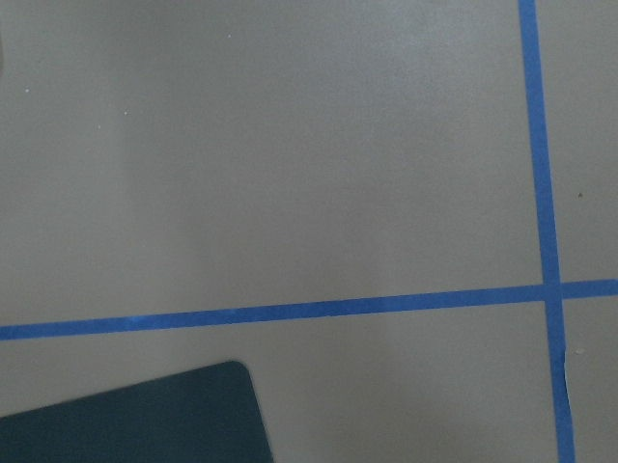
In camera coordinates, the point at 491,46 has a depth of 276 mm.
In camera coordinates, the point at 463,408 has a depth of 280 mm.
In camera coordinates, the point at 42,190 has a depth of 310 mm.
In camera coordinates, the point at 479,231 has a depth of 278 mm.
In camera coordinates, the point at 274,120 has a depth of 291 mm.
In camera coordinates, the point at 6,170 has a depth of 312 mm.
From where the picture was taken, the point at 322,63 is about 287 mm away.
